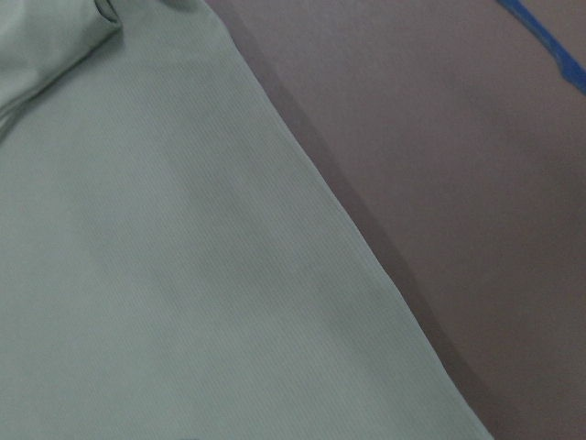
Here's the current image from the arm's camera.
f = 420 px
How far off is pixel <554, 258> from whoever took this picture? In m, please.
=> 0.206 m.
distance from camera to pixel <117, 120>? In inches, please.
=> 11.3 in.
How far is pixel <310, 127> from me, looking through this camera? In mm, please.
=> 246 mm.
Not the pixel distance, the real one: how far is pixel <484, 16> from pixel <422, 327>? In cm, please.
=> 16.7 cm.
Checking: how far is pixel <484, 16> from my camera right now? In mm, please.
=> 222 mm.
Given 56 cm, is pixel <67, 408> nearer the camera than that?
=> Yes.
